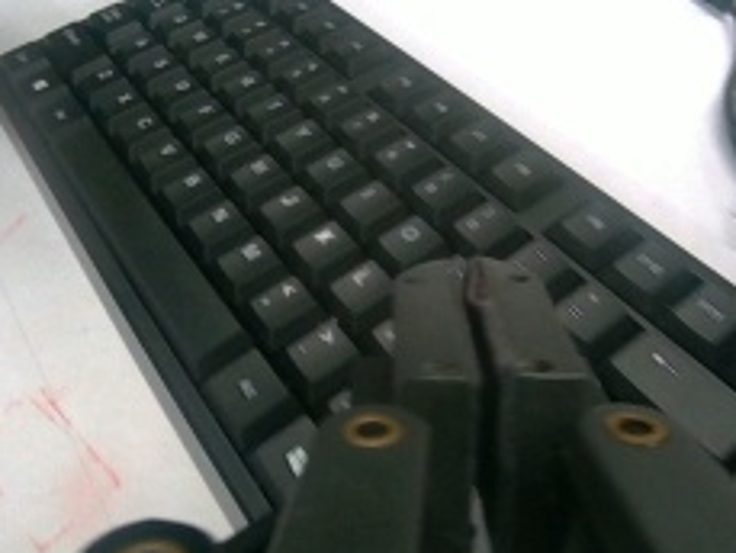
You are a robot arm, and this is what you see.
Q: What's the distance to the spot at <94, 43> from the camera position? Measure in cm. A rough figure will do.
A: Estimated at 28 centimetres.
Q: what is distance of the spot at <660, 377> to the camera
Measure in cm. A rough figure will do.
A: About 15 centimetres from the camera.
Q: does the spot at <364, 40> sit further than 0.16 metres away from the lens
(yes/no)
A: Yes.
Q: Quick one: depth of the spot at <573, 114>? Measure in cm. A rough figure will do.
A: Maybe 25 centimetres.
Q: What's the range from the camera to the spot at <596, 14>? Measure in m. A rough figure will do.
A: 0.29 metres, roughly.
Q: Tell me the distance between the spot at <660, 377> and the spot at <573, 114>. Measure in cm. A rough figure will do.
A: 12 centimetres or so.
